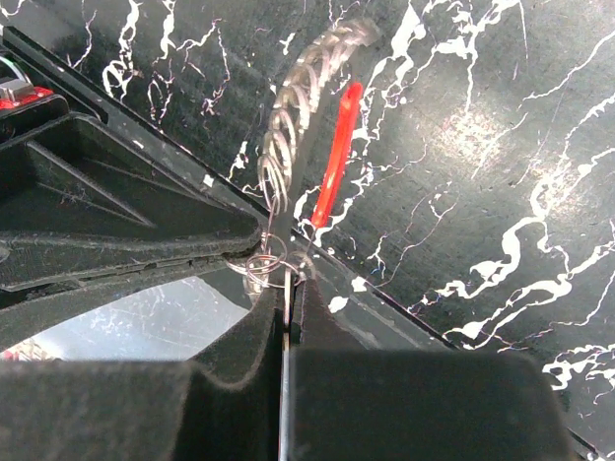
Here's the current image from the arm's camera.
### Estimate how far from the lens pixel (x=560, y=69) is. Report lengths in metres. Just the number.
0.244

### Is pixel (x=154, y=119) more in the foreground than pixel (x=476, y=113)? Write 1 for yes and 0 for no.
0

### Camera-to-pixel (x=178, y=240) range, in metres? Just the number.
0.135

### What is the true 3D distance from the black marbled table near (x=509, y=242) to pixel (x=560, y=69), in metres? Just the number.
0.119

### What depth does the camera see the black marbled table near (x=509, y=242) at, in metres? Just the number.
0.305

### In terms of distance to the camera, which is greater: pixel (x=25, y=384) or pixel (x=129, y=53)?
pixel (x=129, y=53)

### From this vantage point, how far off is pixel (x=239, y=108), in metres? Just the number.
0.343

